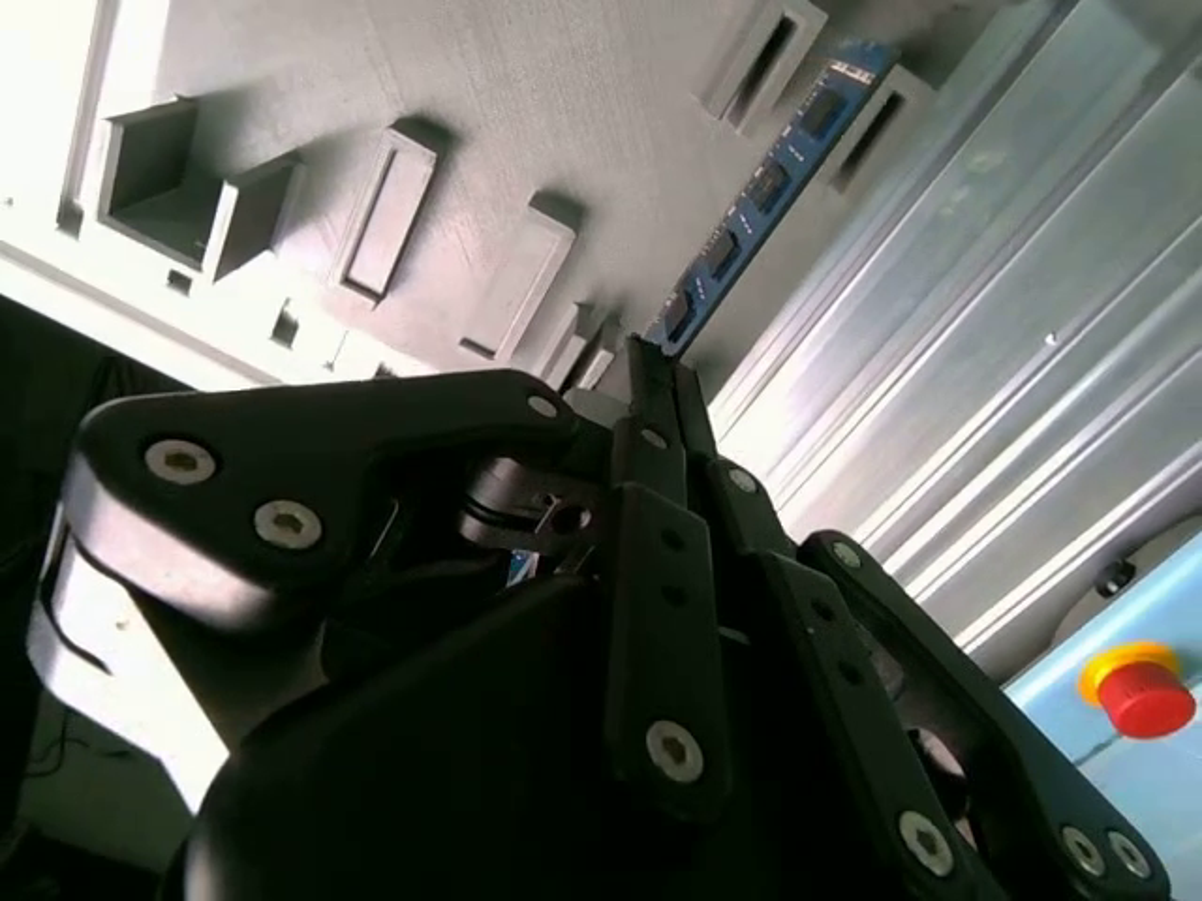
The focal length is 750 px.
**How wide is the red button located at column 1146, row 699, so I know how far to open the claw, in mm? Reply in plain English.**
Side to side, the width of the red button located at column 1146, row 699 is about 27 millimetres.

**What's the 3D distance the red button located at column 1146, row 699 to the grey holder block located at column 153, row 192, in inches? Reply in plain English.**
Straight-line distance, the red button located at column 1146, row 699 to the grey holder block located at column 153, row 192: 15.0 inches.

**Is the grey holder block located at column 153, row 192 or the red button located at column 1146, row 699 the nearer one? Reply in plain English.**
When the grey holder block located at column 153, row 192 and the red button located at column 1146, row 699 are compared by distance to the camera, the closer is the grey holder block.

